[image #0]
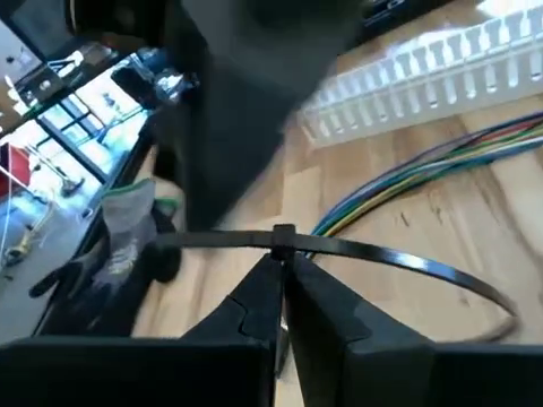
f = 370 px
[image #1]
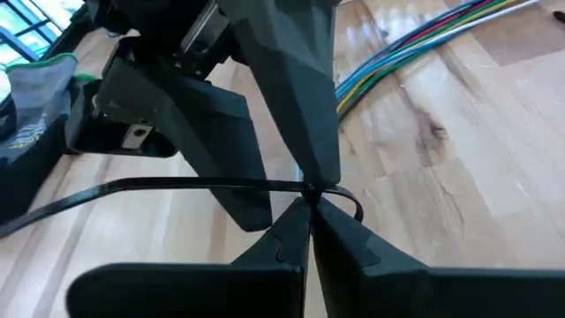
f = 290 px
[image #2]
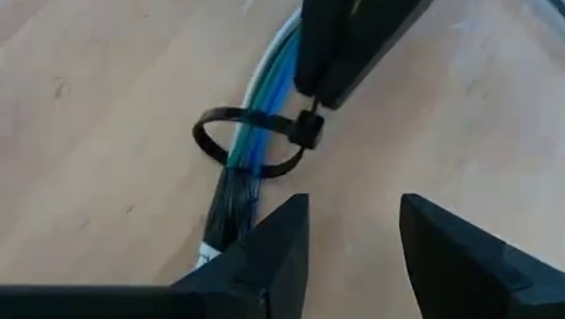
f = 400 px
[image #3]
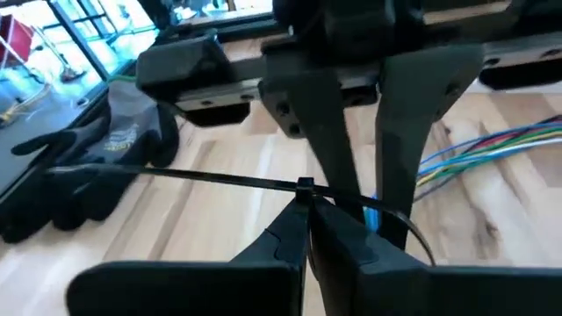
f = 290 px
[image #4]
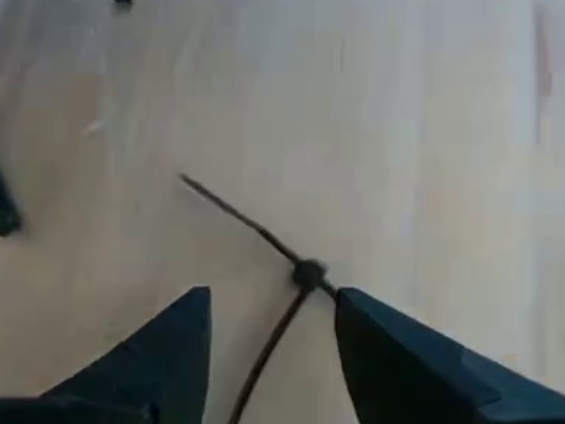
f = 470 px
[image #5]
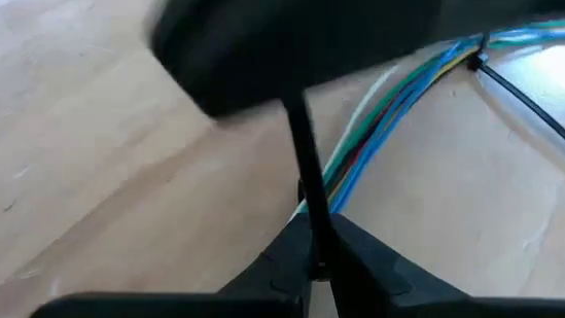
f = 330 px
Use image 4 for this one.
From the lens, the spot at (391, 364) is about eight centimetres away.
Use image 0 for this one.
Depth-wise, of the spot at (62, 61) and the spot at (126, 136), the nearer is the spot at (62, 61).
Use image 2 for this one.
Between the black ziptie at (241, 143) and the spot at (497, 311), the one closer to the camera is the spot at (497, 311).
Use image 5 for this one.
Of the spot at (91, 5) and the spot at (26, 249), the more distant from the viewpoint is the spot at (91, 5).
